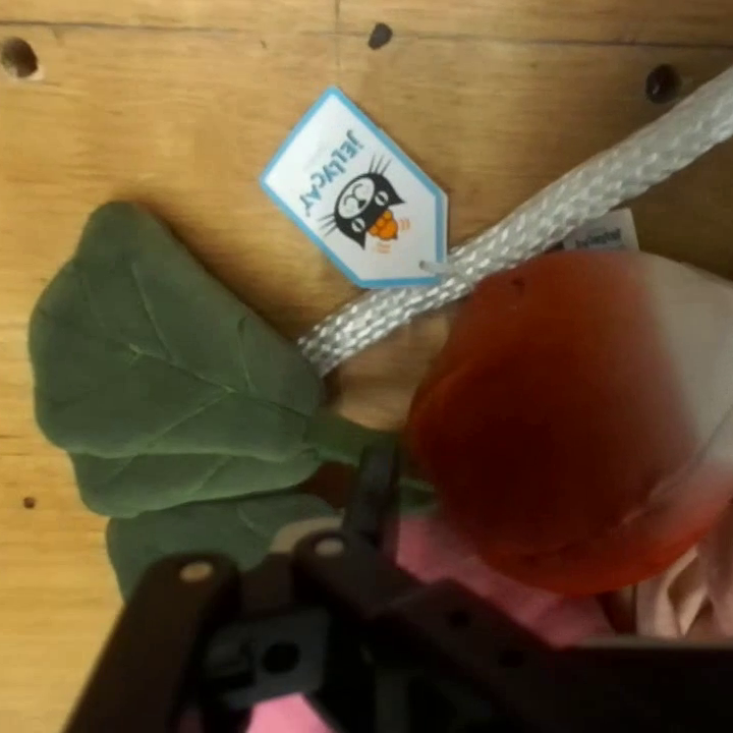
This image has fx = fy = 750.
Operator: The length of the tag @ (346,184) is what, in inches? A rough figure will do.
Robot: Approximately 2 inches.
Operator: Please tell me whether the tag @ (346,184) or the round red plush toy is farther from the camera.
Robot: The tag.
